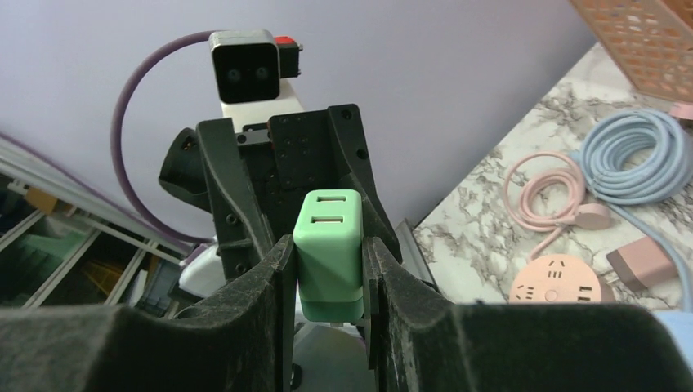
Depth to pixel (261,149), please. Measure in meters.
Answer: Pixel (261,149) sits about 0.235 meters away.
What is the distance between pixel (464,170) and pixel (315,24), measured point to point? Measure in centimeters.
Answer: The distance is about 41.0 centimeters.
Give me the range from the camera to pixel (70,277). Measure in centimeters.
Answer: I'd say 212.3 centimeters.
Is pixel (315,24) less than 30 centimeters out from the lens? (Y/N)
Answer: N
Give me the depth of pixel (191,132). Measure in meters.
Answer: Pixel (191,132) sits about 0.294 meters away.
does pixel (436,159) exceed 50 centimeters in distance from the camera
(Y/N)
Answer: Y
